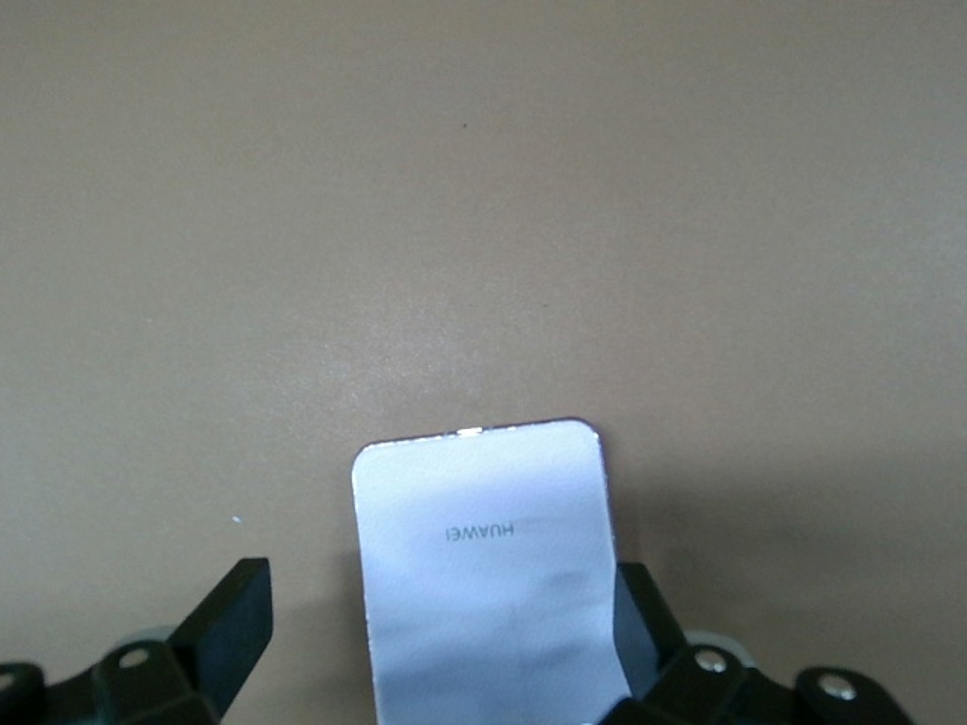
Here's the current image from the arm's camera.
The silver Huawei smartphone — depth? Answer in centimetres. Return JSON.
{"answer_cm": 16.8}
